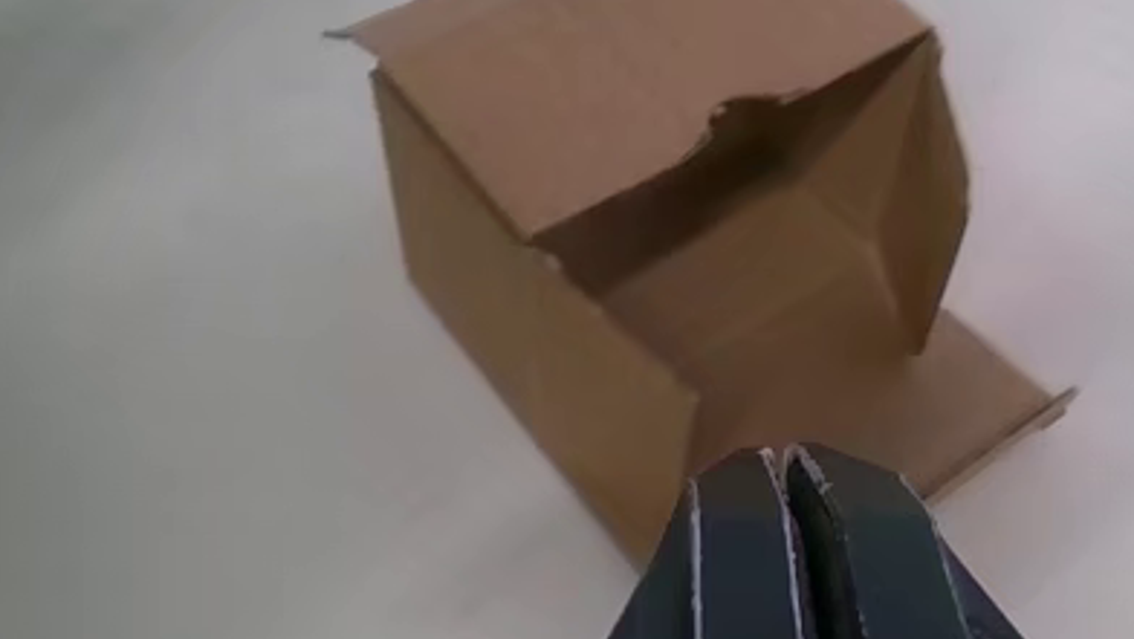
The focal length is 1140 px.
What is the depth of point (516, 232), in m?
0.205
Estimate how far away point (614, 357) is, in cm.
20.2
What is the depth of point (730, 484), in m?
0.082
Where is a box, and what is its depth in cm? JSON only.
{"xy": [675, 154], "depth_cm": 21.2}
